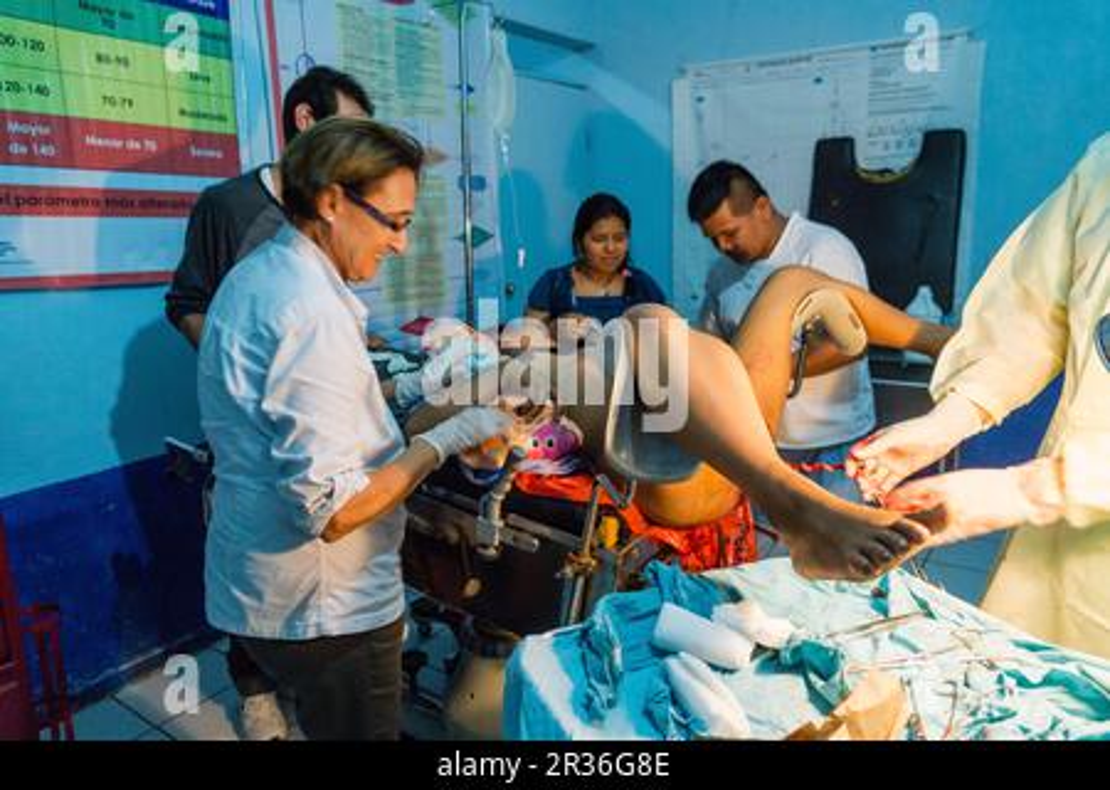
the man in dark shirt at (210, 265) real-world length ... 1.5 m.
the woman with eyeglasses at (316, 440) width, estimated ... 0.5 m.
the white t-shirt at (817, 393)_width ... 0.5 m.
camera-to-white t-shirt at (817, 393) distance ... 2.7 m.
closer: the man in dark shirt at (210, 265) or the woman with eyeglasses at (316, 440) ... The woman with eyeglasses.
